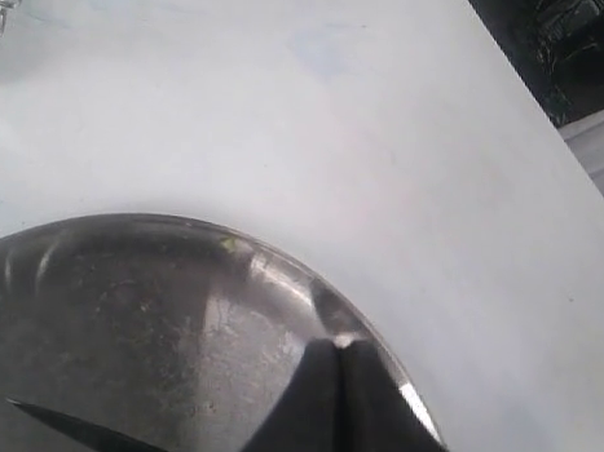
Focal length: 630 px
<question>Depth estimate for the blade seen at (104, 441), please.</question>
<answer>224 millimeters.</answer>
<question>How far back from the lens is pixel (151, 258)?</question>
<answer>267 millimeters.</answer>
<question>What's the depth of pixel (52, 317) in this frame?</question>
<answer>233 millimeters.</answer>
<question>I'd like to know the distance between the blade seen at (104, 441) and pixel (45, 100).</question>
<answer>147 millimeters.</answer>
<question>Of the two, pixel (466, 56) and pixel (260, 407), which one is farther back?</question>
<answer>Pixel (466, 56).</answer>
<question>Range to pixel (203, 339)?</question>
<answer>269 millimeters.</answer>
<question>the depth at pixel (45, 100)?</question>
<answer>283 millimeters.</answer>
